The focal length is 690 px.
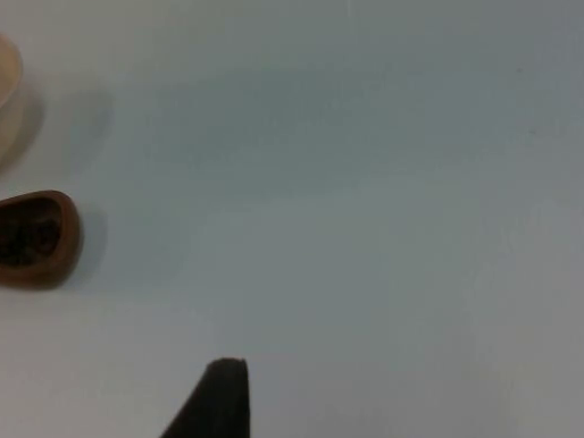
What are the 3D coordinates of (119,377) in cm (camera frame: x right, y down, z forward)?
(-10.6, 9.8, 42.6)

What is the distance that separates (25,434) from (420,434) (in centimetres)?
22.8

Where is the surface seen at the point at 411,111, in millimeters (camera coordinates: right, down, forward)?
(99, -89, 575)

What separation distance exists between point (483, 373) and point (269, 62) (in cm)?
33.6

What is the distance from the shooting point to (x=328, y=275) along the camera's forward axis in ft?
1.546

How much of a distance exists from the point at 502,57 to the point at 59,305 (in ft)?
1.397

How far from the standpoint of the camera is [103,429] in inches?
15.94

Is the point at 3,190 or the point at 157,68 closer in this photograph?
the point at 3,190

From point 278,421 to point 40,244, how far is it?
19.6 centimetres

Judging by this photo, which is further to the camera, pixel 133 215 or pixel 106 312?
pixel 133 215

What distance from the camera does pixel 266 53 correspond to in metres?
0.630

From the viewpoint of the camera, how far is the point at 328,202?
20.22 inches

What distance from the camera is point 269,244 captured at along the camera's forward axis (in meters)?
0.489

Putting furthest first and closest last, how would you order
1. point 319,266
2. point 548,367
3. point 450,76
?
point 450,76 > point 319,266 > point 548,367

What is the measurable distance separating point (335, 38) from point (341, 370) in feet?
1.119

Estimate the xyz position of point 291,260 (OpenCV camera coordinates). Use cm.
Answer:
(0.0, 2.9, 48.0)

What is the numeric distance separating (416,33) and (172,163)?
26.6 centimetres

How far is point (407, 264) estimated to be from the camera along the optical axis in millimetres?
474

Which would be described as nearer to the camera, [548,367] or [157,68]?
[548,367]

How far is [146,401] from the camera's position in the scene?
41.6 centimetres

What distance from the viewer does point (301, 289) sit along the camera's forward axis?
0.464 m

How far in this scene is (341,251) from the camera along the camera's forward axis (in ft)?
1.588

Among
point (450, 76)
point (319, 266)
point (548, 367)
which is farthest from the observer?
point (450, 76)
